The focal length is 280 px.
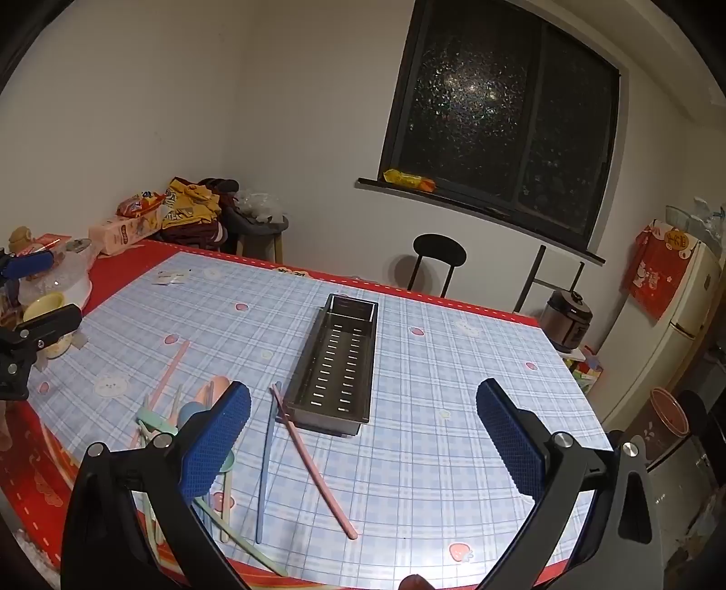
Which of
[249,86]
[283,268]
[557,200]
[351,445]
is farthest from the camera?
[557,200]

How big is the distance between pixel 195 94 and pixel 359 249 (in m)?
1.146

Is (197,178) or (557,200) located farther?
(557,200)

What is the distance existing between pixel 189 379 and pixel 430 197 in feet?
4.098

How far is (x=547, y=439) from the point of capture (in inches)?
2.45

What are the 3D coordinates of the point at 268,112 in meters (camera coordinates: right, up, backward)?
(-0.467, 0.950, -1.113)

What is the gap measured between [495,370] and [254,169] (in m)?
1.381

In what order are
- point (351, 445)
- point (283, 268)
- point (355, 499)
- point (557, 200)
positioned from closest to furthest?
point (355, 499)
point (351, 445)
point (283, 268)
point (557, 200)

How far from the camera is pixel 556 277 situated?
137.9 centimetres

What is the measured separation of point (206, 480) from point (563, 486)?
0.099 meters

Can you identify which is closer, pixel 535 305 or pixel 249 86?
pixel 249 86

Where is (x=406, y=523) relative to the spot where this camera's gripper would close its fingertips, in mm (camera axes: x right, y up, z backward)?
(47, -201, -97)

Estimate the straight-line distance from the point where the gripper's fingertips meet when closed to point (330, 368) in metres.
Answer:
0.306

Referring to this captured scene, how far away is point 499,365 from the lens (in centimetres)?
50.3

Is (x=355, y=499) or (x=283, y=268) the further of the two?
(x=283, y=268)

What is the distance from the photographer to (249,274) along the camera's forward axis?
0.640 metres

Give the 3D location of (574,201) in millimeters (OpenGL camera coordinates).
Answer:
(1322, 625, -1279)

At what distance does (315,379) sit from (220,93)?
142.6cm

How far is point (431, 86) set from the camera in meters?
1.086

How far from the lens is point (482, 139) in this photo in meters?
1.198

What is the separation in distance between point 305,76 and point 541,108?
1293mm

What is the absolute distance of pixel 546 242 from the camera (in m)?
1.297

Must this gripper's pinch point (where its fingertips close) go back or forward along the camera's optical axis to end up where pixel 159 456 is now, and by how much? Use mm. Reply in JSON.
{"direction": "back", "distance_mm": 76}

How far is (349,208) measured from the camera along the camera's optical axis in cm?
133.1

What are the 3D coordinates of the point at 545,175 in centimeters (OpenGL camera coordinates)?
(106.4, 73.0, -124.0)

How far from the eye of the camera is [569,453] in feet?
0.174

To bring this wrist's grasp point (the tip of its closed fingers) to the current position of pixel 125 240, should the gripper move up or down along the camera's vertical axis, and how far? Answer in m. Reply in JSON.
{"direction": "up", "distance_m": 0.227}
